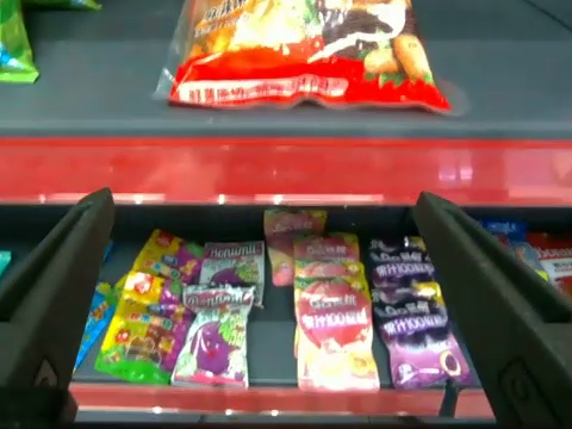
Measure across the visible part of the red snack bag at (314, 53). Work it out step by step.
Physical size ≈ 15.9 cm
Edges: (175, 51), (425, 56)
Size in pixels = √((425 − 175)² + (56 − 51)²) = 250 px
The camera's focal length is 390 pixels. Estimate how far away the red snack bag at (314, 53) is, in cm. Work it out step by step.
Depth = focal length × physical size / size in pixels = 390 × 15.9 / 250 = 24.8 cm
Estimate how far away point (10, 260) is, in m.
0.660
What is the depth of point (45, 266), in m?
0.091
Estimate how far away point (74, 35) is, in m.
0.343
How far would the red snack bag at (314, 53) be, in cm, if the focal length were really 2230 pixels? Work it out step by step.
Depth = focal length × physical size / size in pixels = 2230 × 15.9 / 250 = 141.8 cm
